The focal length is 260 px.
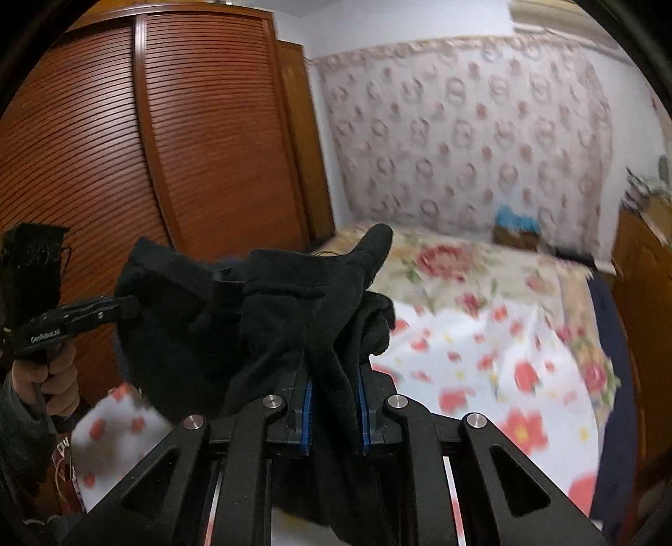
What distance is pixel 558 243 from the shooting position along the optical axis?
1315 mm

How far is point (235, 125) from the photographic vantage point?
0.910 meters

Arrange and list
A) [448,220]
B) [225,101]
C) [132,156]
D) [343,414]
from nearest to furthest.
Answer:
[343,414], [132,156], [225,101], [448,220]

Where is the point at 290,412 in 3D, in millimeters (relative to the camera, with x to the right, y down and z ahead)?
(-14, 37, 70)

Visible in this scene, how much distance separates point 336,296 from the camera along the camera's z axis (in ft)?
0.330

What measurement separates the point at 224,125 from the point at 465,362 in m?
1.174

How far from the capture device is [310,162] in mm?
1903

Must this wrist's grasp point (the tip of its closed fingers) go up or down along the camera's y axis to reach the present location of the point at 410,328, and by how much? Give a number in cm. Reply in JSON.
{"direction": "down", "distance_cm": 6.5}

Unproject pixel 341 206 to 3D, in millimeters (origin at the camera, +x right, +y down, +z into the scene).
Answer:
(36, -726, 2285)

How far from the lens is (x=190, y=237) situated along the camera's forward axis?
2.882ft

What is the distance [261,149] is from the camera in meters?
1.065

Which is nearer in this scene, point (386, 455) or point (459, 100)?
point (386, 455)

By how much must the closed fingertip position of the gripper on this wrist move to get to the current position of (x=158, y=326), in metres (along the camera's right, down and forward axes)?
(-0.136, -0.006, 0.032)

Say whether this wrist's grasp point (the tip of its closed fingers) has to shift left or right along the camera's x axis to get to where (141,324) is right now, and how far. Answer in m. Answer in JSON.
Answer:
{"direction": "left", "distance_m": 0.155}

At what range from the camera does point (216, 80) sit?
73.8 centimetres

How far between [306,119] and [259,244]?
1244 millimetres

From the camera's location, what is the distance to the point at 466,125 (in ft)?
4.416

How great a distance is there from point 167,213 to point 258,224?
1.505 ft

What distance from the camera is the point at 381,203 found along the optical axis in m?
2.048

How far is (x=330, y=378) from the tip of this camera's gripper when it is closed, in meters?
0.044

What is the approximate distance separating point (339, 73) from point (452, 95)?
35.47 inches

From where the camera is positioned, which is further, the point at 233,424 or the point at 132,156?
the point at 132,156

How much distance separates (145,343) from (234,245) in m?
0.985

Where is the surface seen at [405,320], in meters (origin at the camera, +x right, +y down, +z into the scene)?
(0.173, 0.086, 0.644)

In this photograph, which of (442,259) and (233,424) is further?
(442,259)

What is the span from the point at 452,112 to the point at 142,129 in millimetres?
1759

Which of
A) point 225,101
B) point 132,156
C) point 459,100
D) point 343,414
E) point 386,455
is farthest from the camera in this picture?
point 459,100
